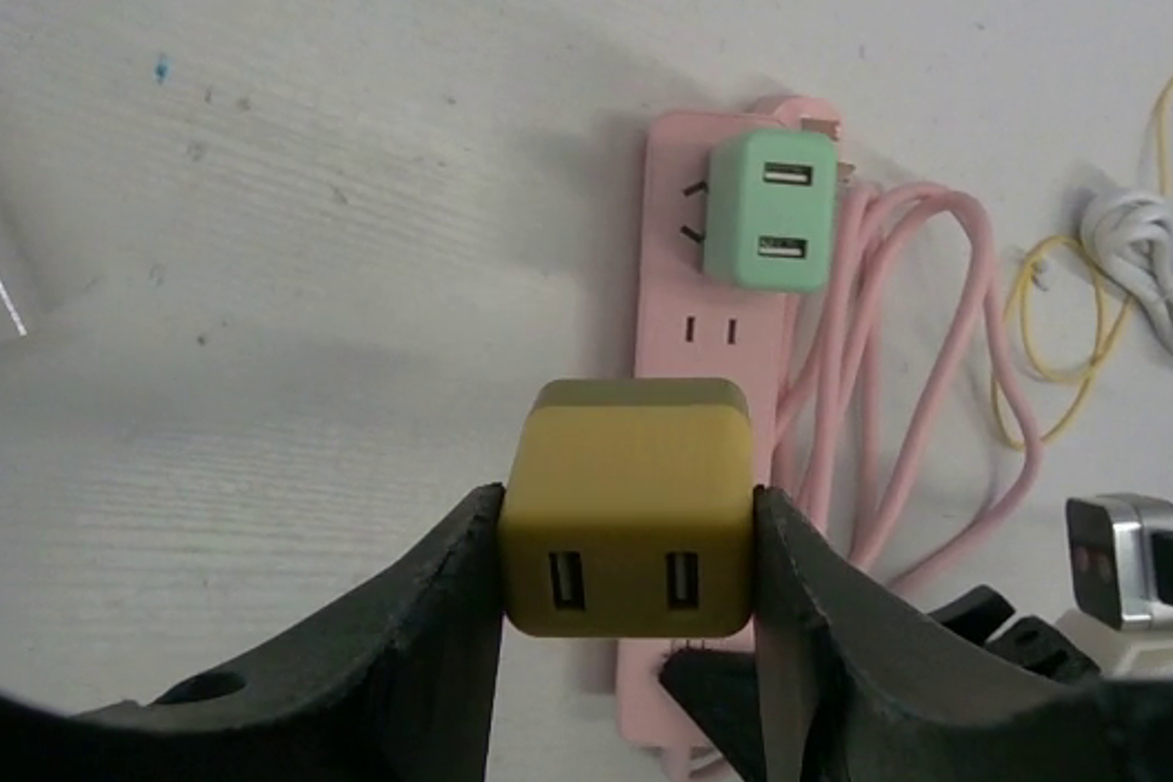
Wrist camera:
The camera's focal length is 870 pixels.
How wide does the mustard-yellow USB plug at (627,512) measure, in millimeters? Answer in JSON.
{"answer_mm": 37}
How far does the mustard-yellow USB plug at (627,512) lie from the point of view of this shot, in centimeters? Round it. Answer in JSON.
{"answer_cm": 13}
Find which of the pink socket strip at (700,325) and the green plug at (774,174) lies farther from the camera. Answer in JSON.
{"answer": "pink socket strip"}
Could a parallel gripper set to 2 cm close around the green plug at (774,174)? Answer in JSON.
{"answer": false}
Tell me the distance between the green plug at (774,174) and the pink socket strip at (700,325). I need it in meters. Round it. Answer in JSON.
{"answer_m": 0.06}
